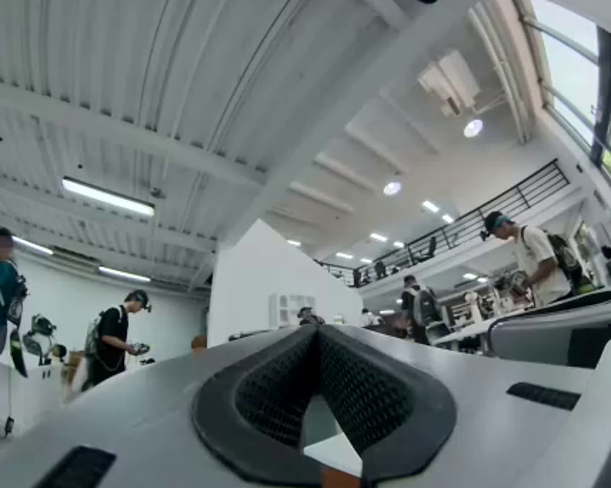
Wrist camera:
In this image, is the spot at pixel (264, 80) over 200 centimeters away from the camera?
no
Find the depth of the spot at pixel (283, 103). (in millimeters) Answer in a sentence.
Looking through the camera, the spot at pixel (283, 103) is about 1593 millimeters away.
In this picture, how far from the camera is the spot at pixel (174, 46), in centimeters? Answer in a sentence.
In camera coordinates, the spot at pixel (174, 46) has a depth of 103.8 centimeters.
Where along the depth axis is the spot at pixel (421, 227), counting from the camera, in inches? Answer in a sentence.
In this image, the depth of the spot at pixel (421, 227) is roughly 283.5 inches.
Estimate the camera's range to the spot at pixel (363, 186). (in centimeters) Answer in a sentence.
From where the picture was taken, the spot at pixel (363, 186) is about 758.9 centimeters away.
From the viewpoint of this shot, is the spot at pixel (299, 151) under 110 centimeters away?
no
